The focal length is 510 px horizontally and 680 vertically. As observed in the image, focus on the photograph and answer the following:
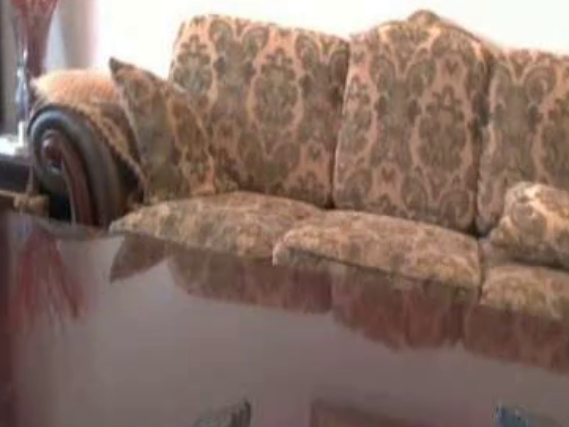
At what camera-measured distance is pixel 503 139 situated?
5.712ft

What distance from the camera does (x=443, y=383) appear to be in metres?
0.651

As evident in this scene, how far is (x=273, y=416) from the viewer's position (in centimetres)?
54.7

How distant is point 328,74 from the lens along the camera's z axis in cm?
197.9

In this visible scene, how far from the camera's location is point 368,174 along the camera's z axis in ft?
6.162

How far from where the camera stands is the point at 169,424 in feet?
1.717

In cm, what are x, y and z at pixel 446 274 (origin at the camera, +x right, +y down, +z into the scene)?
(41.5, 11.7, 126.9)

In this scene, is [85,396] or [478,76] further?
[478,76]

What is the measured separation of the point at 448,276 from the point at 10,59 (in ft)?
8.205

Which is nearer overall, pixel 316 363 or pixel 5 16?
pixel 316 363

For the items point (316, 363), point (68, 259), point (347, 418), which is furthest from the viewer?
point (68, 259)

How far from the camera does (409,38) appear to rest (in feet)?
6.206

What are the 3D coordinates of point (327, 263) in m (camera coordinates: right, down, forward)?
(0.113, 0.100, 1.338)

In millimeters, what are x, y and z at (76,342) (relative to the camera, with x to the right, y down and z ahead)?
(-259, 123, 671)

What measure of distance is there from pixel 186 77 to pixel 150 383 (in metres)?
1.635

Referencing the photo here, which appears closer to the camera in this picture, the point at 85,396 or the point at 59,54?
the point at 85,396

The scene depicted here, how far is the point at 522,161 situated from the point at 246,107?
3.400 feet

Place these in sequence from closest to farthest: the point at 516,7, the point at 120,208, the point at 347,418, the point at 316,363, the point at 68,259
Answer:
the point at 347,418 → the point at 316,363 → the point at 68,259 → the point at 120,208 → the point at 516,7

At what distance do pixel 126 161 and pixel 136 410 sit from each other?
3.971 ft

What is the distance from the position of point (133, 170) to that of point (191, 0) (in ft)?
3.232

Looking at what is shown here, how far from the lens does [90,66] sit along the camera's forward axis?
2661 mm

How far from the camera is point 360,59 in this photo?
194.7 centimetres

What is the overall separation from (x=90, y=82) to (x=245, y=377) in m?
1.790
